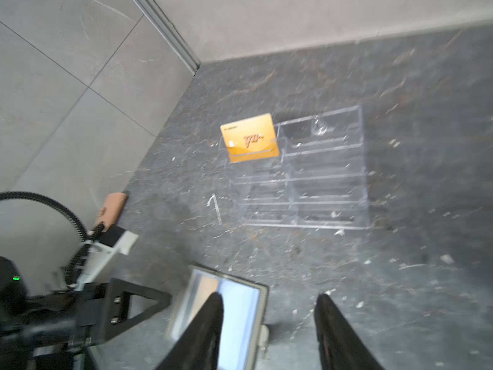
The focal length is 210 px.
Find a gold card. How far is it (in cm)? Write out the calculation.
Position in the image: (248, 135)
Endpoints: (245, 119), (255, 158)
Size in pixels = sqrt((255 - 245)^2 + (158 - 119)^2) = 40 px
Physical size: about 5.2 cm
Distance = focal length * physical size / size in pixels = 210 * 5.2 / 40 = 27.3 cm
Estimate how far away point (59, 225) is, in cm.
57.6
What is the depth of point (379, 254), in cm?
25.3
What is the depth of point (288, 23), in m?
0.47
